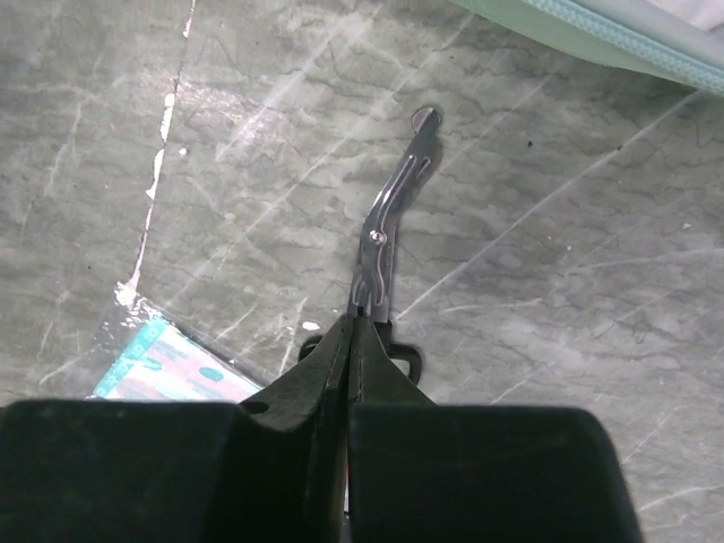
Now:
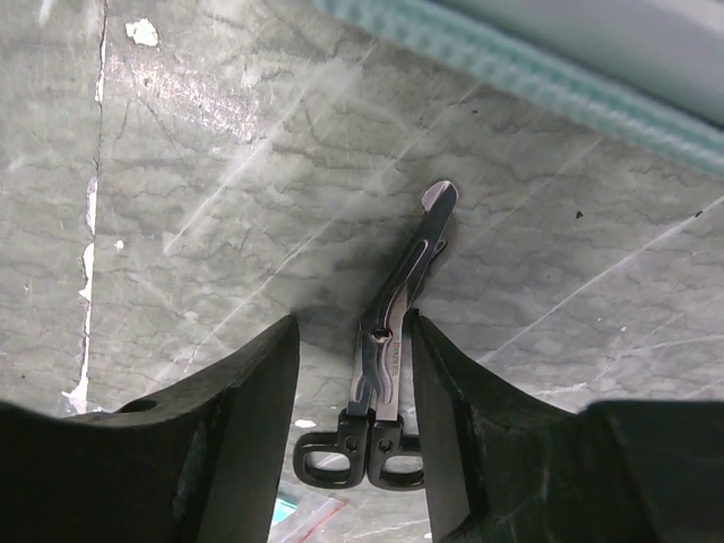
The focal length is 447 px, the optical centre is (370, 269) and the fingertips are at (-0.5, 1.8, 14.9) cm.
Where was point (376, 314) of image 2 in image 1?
[374, 219]
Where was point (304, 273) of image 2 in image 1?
[321, 183]
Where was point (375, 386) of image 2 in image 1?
[370, 288]
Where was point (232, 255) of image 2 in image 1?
[267, 164]
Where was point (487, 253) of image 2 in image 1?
[460, 173]
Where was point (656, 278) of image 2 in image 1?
[592, 203]
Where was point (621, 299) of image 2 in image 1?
[566, 220]
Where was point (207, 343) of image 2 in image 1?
[239, 242]
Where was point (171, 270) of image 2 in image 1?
[219, 176]
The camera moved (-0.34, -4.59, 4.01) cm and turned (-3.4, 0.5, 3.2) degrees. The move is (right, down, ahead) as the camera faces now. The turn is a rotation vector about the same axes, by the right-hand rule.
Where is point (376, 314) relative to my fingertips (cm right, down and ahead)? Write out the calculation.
Match in image 1: (374, 219)
Lens distortion: small
Without the rotation = (374, 219) rotated by (3.4, -0.5, -3.2) degrees = (367, 192)
Shift in y = 192 - 314 = -122 px
Pixels from centre = 192 - 269 = -77 px
Depth = (focal length × move down - pixels from centre × move ahead) / shift = (447 × (-4.59) - (-77) × 4.01) / (-122) = (-2051.73 - (-308.77)) / (-122) = -1742.96 / (-122) = 14.3 cm
Right of the camera = (x - centre x) × depth / focal length = (376 - 370) × 14.3 / 447 = 0.2 cm
Down from the camera = (y - centre y) × depth / focal length = (314 - 269) × 14.3 / 447 = 1.4 cm
From the fingertips = (right, down, depth) - fingertips = (0.2, 1.4, 14.3) - (-0.5, 1.8, 14.9) = (0.7, -0.4, -0.6) cm
Between the fingers? yes
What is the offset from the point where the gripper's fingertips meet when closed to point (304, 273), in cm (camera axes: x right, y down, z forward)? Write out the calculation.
Match in image 1: (321, 183)
Lens distortion: small
Without the rotation = (321, 183) rotated by (3.4, -0.5, -3.2) degrees = (311, 158)
Shift in y = 158 - 273 = -115 px
Pixels from centre = 158 - 269 = -111 px
Depth = (focal length × move down - pixels from centre × move ahead) / shift = (447 × (-4.59) - (-111) × 4.01) / (-115) = (-2051.73 - (-445.11)) / (-115) = -1606.62 / (-115) = 14.0 cm
Right of the camera = (x - centre x) × depth / focal length = (304 - 370) × 14.0 / 447 = -2.1 cm
Down from the camera = (y - centre y) × depth / focal length = (273 - 269) × 14.0 / 447 = 0.1 cm
From the fingertips = (right, down, depth) - fingertips = (-2.1, 0.1, 14.0) - (-0.5, 1.8, 14.9) = (-1.6, -1.7, -0.9) cm
Between the fingers? no
